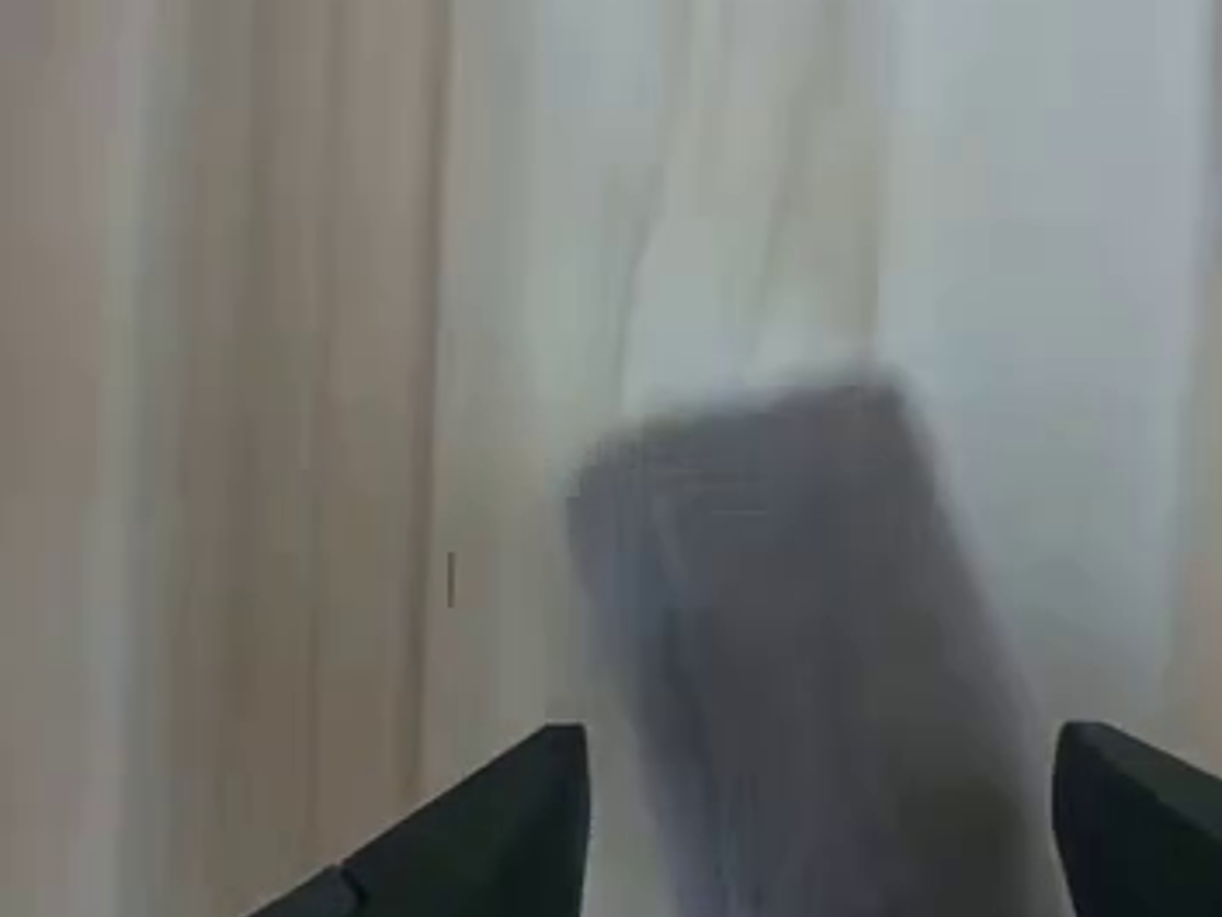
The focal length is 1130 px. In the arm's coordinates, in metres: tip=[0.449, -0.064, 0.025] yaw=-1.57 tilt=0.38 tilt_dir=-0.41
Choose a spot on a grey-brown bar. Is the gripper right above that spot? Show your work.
Grey-brown bar: pixel (765, 602)
Spot straight below the gripper: (769, 729)
Error right in the image ≈ -0.001 m
Error up in the image ≈ 0.015 m
Image right, in the arm's axes = (cos(yaw), sin(yaw)) = (cos(-1.57), sin(-1.57)) = (0.001, -1.000)
Image up, in the arm's axes = (-sin(yaw), cos(yaw)) = (1.000, 0.001)
Move = error right × image right + error up × image up = -0.001 × (0.001, -1.000) + 0.015 × (1.000, 0.001) = (0.015, 0.001) m
Goal = tip + move = (0.449, -0.064) + (0.015, 0.001) = (0.464, -0.063) m
Distance to move = √(0.015² + 0.001²) = 0.015 m
Lined up (within 0.02 m)? 0.015 < 0.02, so yes
